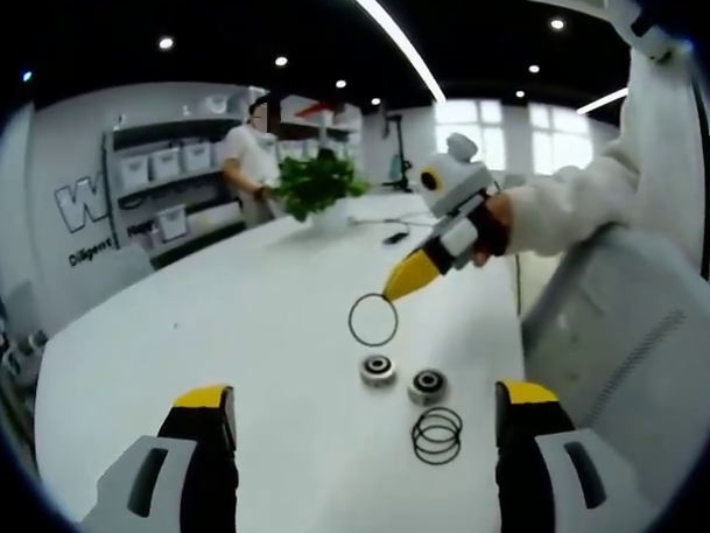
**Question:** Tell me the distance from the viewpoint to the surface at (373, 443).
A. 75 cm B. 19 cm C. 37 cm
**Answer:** B. 19 cm

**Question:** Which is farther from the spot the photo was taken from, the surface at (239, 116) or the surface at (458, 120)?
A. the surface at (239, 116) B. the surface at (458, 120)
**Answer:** B. the surface at (458, 120)

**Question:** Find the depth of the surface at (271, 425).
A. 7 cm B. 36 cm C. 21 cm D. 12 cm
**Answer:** C. 21 cm

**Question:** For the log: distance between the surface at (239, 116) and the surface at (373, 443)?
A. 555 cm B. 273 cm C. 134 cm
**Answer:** B. 273 cm

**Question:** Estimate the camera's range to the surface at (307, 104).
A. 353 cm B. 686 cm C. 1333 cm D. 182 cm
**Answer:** A. 353 cm

